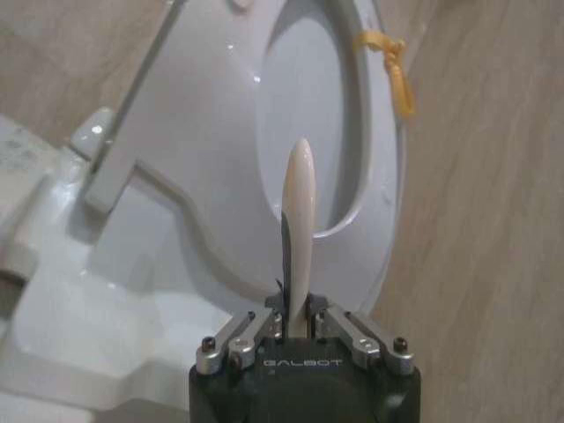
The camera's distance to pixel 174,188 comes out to 29.9 centimetres.
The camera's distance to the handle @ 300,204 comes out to 16.8 centimetres.
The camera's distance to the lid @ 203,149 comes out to 29.3 centimetres.
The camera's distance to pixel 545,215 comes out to 57.4 centimetres.
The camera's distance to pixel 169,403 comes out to 29.8 centimetres.
